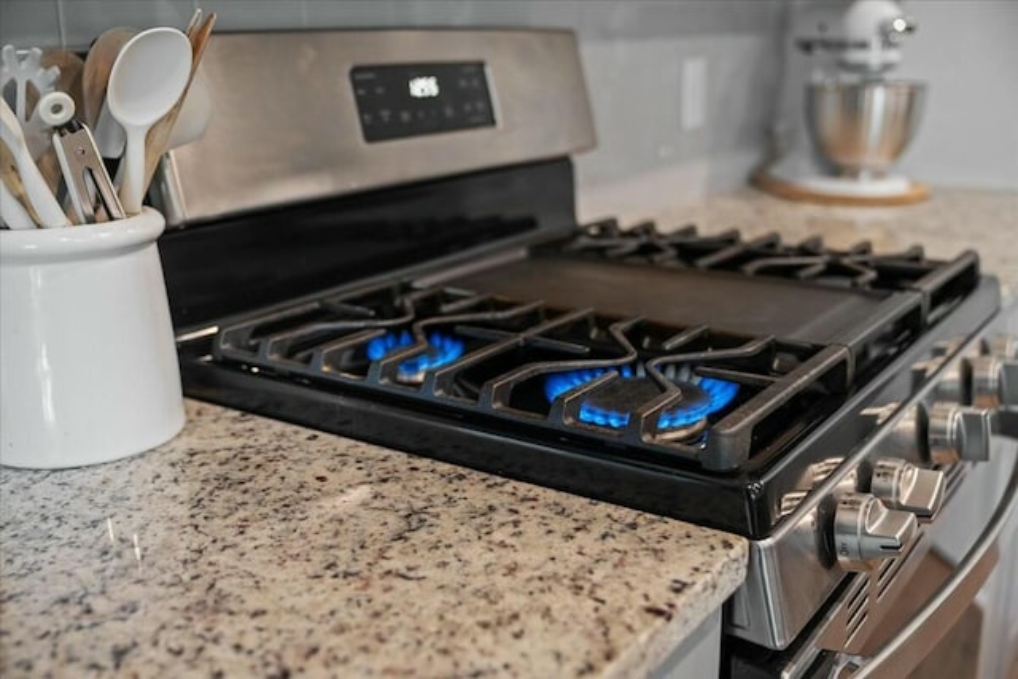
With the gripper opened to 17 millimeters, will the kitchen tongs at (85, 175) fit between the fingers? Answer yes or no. no
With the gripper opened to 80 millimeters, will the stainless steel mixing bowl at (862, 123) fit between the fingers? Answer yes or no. no
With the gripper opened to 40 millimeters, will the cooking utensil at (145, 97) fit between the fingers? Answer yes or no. no
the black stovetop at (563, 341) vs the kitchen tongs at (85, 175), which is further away The black stovetop is farther.
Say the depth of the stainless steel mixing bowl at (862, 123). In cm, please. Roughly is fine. Close to 266 centimeters.
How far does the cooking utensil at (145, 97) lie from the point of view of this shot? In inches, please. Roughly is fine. Looks like 52 inches.
